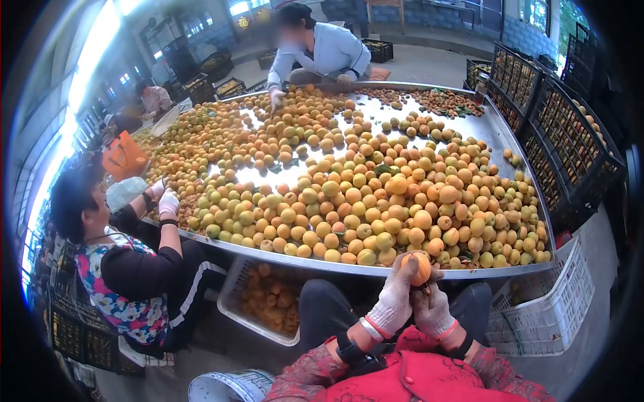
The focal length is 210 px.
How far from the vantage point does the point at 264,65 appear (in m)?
2.623

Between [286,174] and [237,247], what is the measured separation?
1.216ft

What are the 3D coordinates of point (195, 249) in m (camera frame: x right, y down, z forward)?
(-0.419, 0.169, 0.556)

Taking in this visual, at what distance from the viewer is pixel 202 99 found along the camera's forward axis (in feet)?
5.913

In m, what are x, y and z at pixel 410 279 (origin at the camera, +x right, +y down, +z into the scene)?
(0.127, 0.123, 0.275)

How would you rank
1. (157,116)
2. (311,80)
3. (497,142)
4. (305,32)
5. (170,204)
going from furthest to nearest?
(157,116)
(311,80)
(305,32)
(497,142)
(170,204)

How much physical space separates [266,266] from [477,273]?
0.763 metres

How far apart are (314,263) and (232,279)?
422 mm

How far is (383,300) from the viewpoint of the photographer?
0.285 m

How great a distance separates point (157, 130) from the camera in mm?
1204

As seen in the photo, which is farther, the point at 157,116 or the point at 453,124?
the point at 157,116

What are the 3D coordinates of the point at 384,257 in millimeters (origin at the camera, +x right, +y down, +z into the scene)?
(156, 162, 522)

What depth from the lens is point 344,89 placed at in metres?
1.102

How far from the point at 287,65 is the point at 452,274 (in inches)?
53.31

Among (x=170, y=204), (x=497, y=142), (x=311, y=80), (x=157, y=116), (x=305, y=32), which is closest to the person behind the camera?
(x=170, y=204)

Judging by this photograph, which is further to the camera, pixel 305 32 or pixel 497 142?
pixel 305 32

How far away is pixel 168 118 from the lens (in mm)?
1270

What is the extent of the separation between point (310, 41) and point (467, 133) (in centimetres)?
99.7

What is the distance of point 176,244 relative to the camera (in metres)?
0.525

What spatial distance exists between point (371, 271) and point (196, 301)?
0.622 m

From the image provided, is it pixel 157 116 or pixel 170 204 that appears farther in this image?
pixel 157 116

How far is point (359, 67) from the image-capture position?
1.058m

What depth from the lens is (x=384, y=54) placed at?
2194 mm
